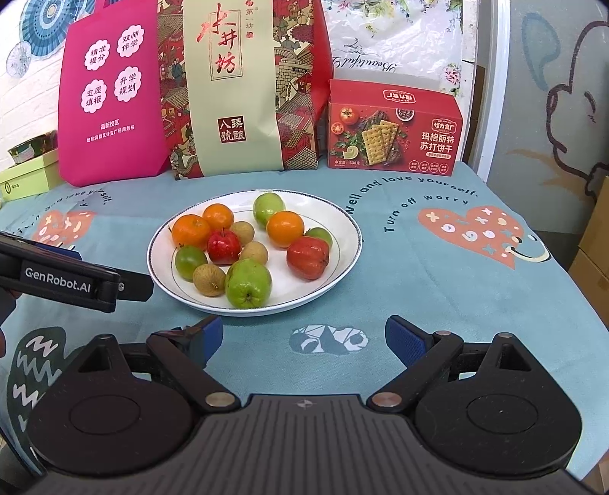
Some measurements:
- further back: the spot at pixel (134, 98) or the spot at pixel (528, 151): the spot at pixel (528, 151)
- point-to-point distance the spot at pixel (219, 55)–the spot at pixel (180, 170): 20 centimeters
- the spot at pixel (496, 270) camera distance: 24 centimeters
